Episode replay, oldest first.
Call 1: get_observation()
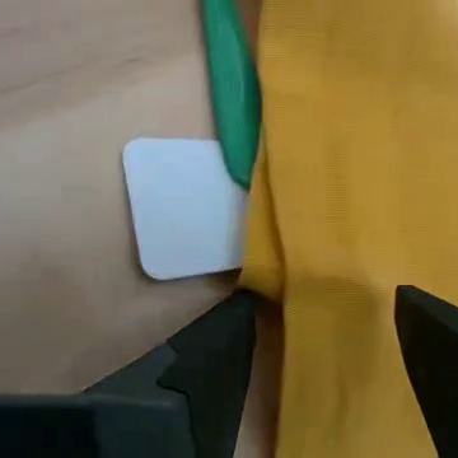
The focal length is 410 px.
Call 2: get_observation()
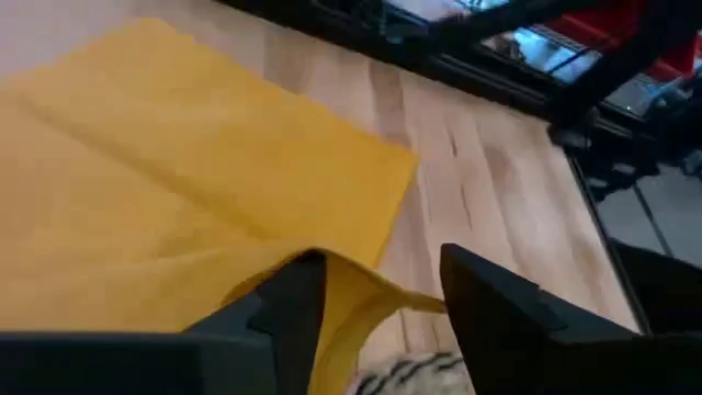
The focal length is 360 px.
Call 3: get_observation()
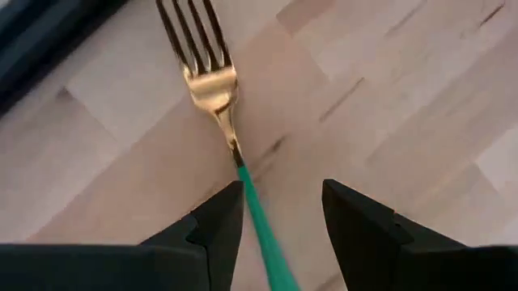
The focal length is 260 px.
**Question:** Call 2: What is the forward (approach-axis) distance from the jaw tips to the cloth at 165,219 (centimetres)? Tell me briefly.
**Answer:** Close to 8.1 cm.

